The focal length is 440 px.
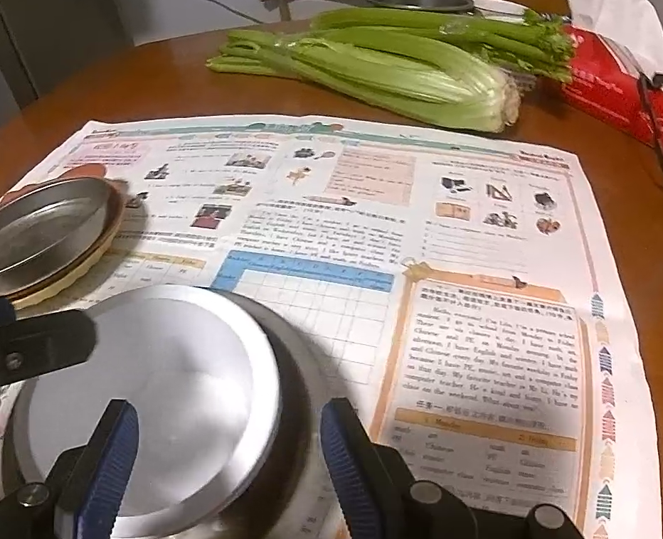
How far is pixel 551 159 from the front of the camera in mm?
346

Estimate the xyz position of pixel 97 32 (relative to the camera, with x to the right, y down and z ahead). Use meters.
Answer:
(-0.698, -0.786, 1.100)

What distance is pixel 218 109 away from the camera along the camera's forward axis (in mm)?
445

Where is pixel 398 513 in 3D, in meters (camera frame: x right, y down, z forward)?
(0.015, 0.046, 0.074)

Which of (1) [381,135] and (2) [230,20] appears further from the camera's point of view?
(2) [230,20]

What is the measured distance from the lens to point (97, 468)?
7.5 centimetres

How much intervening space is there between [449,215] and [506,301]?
3.12 inches

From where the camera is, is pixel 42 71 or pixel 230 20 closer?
pixel 42 71

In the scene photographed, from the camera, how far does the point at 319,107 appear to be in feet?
1.397

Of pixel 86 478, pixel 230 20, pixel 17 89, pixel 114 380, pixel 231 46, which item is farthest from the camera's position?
pixel 230 20

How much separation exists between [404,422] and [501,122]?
278 mm

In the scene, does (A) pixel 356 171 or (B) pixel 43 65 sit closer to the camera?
(A) pixel 356 171

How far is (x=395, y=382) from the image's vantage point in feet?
0.686

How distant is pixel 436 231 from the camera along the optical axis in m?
0.284

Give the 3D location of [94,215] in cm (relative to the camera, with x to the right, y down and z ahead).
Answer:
(-14.9, -3.7, 24.8)

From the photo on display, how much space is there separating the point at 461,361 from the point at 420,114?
0.253m

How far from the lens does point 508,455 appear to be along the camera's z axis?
0.179 metres

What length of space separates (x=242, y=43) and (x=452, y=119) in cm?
30.0

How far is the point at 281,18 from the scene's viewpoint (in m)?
1.282

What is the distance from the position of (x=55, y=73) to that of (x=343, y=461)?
1.259 m

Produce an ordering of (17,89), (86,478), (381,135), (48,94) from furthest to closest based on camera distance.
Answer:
(17,89) → (48,94) → (381,135) → (86,478)

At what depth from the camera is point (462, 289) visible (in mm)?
249

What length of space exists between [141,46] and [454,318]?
802 mm
